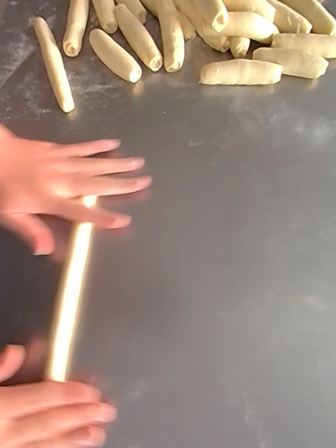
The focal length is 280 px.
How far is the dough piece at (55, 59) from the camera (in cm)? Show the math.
Endpoints: (38, 16), (69, 112)
Real size ≈ 14.3 cm
Size in pixels = √((69 - 38)² + (112 - 16)²) = 101 px
Distance from the camera = focal length · real size / size in pixels = 280 · 14.3 / 101 = 39.6 cm
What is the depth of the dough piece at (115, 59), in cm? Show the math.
Endpoints: (89, 34), (139, 79)
Real size ≈ 9.5 cm
Size in pixels = √((139 - 89)² + (79 - 34)²) = 67 px
Distance from the camera = focal length · real size / size in pixels = 280 · 9.5 / 67 = 39.7 cm
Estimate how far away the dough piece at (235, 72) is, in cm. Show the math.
Endpoints: (200, 71), (281, 72)
Real size ≈ 11.4 cm
Size in pixels = √((281 - 200)² + (72 - 71)²) = 81 px
Distance from the camera = focal length · real size / size in pixels = 280 · 11.4 / 81 = 39.4 cm
